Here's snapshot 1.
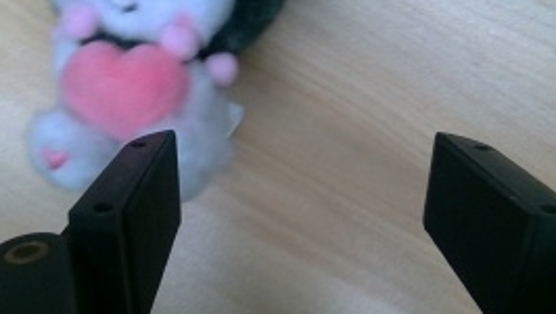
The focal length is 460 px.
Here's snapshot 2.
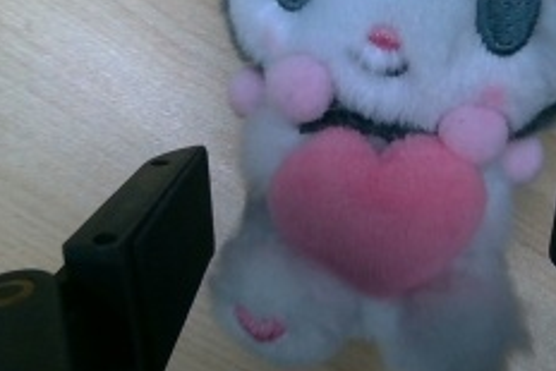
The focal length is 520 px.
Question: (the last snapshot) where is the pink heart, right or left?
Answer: right

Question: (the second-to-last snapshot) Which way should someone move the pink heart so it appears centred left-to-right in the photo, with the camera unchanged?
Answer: right

